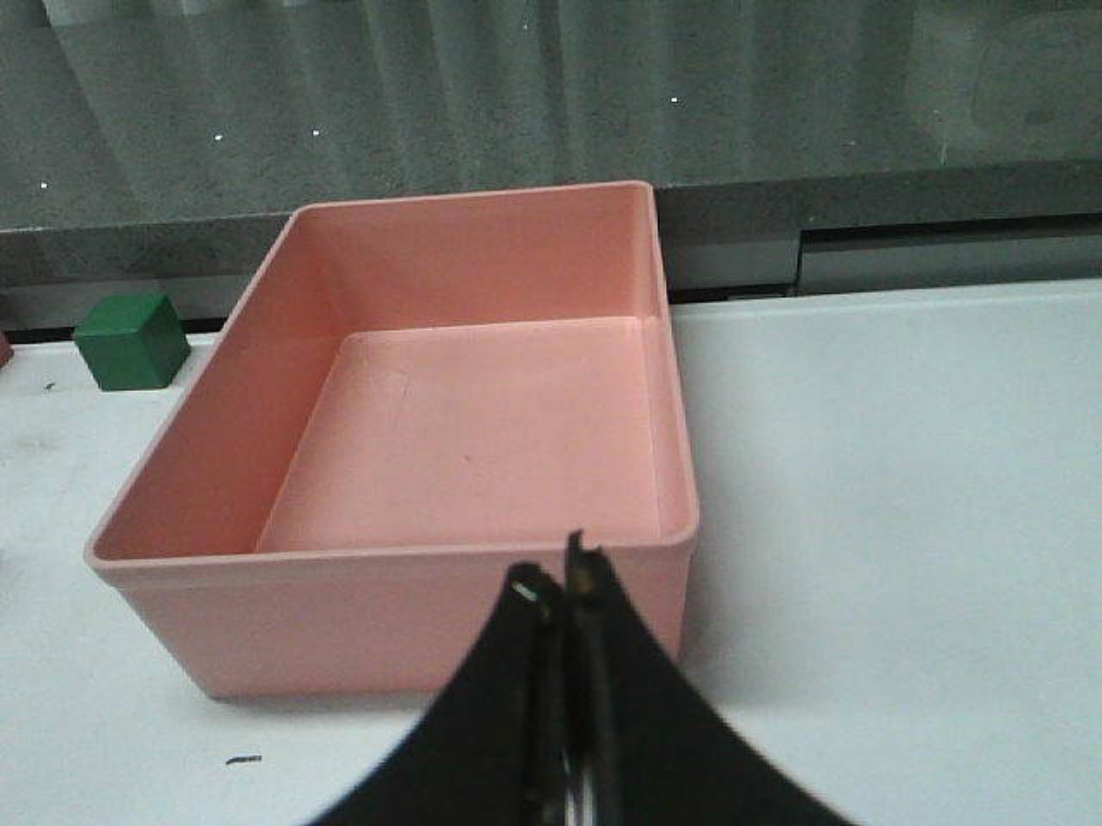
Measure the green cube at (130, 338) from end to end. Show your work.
Actual size ≈ 7.1 cm
Edge pixels: (110, 298), (155, 388)
Size in the image = √((155 - 110)² + (388 - 298)²) = 101 px
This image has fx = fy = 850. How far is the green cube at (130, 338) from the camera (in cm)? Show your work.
Depth = focal length · actual size / size in the image = 850 · 7.1 / 101 = 59.8 cm
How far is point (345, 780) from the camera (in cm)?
35.7
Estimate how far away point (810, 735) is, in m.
0.35
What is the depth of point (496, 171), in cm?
61.5
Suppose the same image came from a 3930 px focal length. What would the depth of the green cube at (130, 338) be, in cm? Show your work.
Depth = focal length · actual size / size in the image = 3930 · 7.1 / 101 = 276.3 cm
